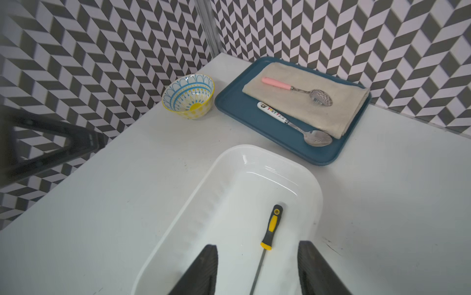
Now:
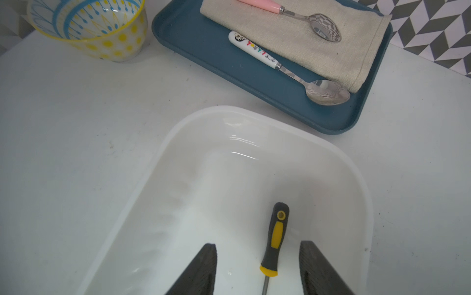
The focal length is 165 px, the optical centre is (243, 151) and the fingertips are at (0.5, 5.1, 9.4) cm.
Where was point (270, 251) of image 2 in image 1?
[268, 233]
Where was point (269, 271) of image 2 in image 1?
[266, 245]
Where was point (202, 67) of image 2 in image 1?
[239, 122]
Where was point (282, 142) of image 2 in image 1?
[279, 166]
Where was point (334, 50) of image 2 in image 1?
[325, 111]
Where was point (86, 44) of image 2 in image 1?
[183, 113]
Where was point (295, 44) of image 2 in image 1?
[298, 109]
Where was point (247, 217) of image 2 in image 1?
[256, 212]
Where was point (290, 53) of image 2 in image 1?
[294, 114]
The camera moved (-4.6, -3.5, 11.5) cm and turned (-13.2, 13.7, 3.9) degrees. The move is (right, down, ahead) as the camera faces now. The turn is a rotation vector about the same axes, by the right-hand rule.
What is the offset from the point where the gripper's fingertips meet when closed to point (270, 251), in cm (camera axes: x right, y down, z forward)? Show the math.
Match in image 1: (268, 233)
Lens distortion: small
With the camera's turn undone = (268, 233) rotated by (13.2, -13.7, -3.9) degrees = (232, 189)
Parallax in y = 189 - 251 = -62 px
Pixels from centre = 189 - 151 = 38 px
Depth = (focal length * move down - pixels from centre * move ahead) / parallax = (165 * (-3.5) - 38 * 11.5) / (-62) = (-577.5 - 437) / (-62) = -1014.5 / (-62) = 16.4 cm
Right of the camera ≈ 2.7 cm
Down from the camera ≈ 9.2 cm
From the fingertips = (right, down, depth) - fingertips = (2.7, 9.2, 16.4) - (0.5, 5.1, 9.4) = (2.2, 4.1, 7.0) cm
If I closed now, would that point be between the fingertips? no
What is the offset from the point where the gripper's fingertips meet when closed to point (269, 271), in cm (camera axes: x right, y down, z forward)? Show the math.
Match in image 1: (266, 245)
Lens distortion: small
With the camera's turn undone = (266, 245) rotated by (13.2, -13.7, -3.9) degrees = (230, 199)
Parallax in y = 199 - 271 = -72 px
Pixels from centre = 199 - 151 = 48 px
Depth = (focal length * move down - pixels from centre * move ahead) / parallax = (165 * (-3.5) - 48 * 11.5) / (-72) = (-577.5 - 552) / (-72) = -1129.5 / (-72) = 15.7 cm
Right of the camera ≈ 2.5 cm
Down from the camera ≈ 10.6 cm
From the fingertips = (right, down, depth) - fingertips = (2.5, 10.6, 15.7) - (0.5, 5.1, 9.4) = (2.0, 5.5, 6.3) cm
If I closed now, would that point be between the fingertips? no
